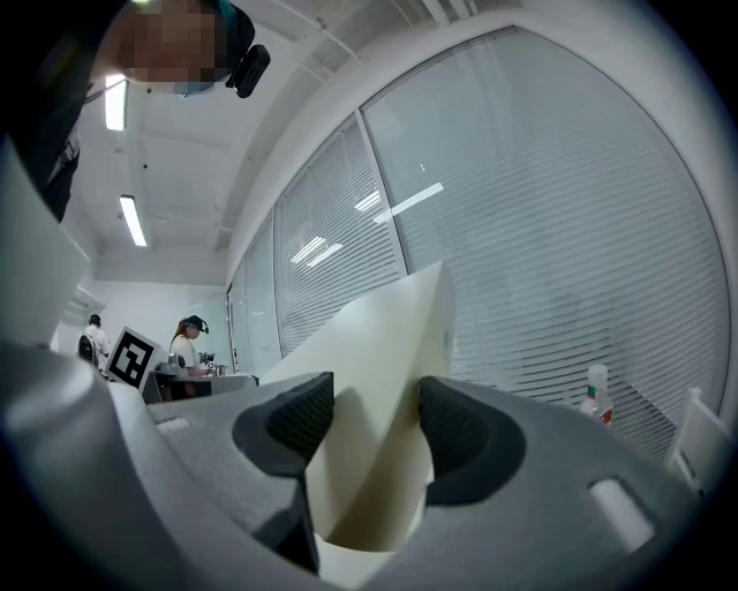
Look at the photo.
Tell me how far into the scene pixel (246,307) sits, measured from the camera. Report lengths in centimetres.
approx. 192.8 centimetres
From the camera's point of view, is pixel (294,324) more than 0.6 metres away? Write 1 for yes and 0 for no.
1
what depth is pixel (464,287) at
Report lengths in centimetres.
approx. 46.2 centimetres
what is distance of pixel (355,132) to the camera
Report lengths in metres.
approx. 0.798 metres
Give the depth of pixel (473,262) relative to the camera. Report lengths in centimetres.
approx. 44.7 centimetres
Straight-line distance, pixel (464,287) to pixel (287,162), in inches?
approx. 72.7 inches
